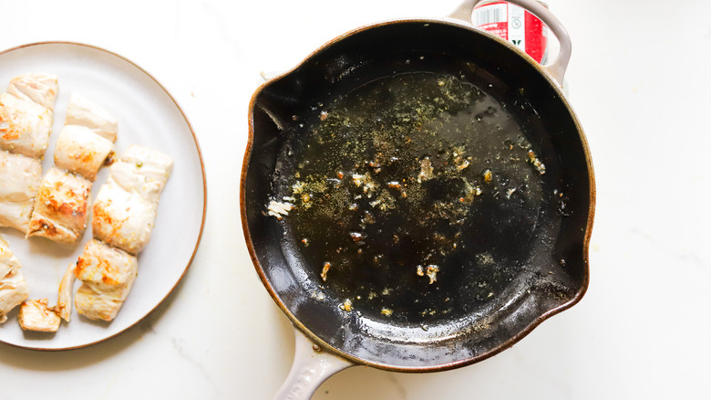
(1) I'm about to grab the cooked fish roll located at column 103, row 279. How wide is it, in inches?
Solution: I'd put it at 1.8 inches.
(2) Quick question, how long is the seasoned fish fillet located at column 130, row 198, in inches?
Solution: Best guess, 3.2 inches.
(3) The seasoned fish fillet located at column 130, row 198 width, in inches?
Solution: Around 1.9 inches, I'd say.
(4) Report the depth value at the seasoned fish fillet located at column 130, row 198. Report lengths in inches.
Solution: The seasoned fish fillet located at column 130, row 198 sits about 21.1 inches away.
